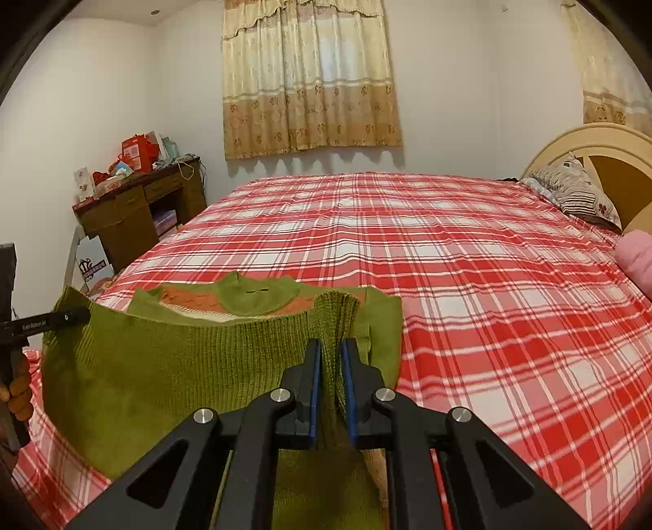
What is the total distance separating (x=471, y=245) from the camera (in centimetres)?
46.2

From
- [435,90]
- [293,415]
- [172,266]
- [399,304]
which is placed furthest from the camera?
[435,90]

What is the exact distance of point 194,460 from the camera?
0.044 meters

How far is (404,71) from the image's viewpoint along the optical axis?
141.2 centimetres

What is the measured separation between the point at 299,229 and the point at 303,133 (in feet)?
5.103

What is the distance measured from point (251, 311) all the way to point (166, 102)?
104.88 inches

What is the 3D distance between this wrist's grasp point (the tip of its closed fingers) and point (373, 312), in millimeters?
183

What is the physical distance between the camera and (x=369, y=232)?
54.4cm

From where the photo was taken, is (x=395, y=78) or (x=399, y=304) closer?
(x=399, y=304)

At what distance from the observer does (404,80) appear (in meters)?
1.465

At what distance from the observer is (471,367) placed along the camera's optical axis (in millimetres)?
237

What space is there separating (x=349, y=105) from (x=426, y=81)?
27.54 inches

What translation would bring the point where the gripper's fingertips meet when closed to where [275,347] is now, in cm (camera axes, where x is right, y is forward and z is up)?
(-3.1, 0.6, -0.1)

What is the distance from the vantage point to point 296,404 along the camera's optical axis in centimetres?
7.2

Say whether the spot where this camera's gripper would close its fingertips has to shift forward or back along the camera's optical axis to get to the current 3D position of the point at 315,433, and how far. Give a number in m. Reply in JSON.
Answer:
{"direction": "back", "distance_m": 0.067}

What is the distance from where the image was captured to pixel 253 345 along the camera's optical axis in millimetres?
137

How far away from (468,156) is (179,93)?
2739 millimetres

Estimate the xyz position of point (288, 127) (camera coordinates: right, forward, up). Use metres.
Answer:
(-0.324, 1.738, 1.239)

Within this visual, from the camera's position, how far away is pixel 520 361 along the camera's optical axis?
0.223 metres

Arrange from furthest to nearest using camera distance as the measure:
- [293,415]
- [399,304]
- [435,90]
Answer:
[435,90] → [399,304] → [293,415]

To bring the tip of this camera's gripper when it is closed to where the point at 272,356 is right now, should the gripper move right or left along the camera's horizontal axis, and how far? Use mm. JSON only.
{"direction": "left", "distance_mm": 33}

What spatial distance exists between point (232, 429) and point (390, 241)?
48.1cm

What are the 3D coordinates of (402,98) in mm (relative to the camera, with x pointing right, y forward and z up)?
(596, 1560, 1460)

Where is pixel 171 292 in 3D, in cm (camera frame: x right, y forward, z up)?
(-26.5, 36.5, -2.0)

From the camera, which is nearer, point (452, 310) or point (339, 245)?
point (452, 310)

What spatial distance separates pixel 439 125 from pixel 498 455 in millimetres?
2244

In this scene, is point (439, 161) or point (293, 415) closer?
point (293, 415)
